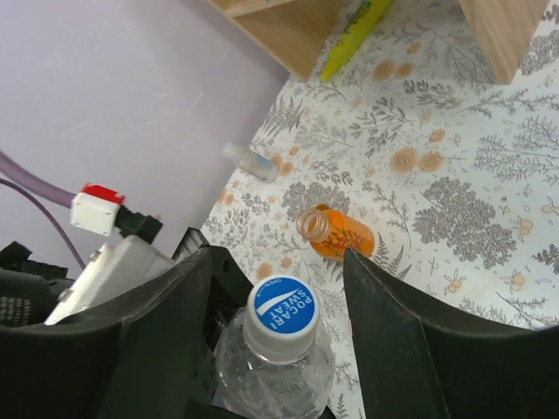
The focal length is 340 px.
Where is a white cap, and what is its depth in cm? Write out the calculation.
Position in the image: (280, 326)
Opposite edges: (246, 313), (317, 326)
Size in pixels = √((317 - 246)² + (326 - 313)²) = 72 px
True size ≈ 2.9 cm
Distance = focal length · true size / size in pixels = 340 · 2.9 / 72 = 13.7 cm
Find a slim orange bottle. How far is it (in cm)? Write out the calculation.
Position in the image: (333, 233)
Opposite edges: (324, 256), (345, 214)
Size in pixels = √((345 - 324)² + (256 - 214)²) = 47 px
True size ≈ 6.0 cm
Distance = focal length · true size / size in pixels = 340 · 6.0 / 47 = 43.4 cm
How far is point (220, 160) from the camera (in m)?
0.80
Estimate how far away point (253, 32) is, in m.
0.61
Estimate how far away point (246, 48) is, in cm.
71.8
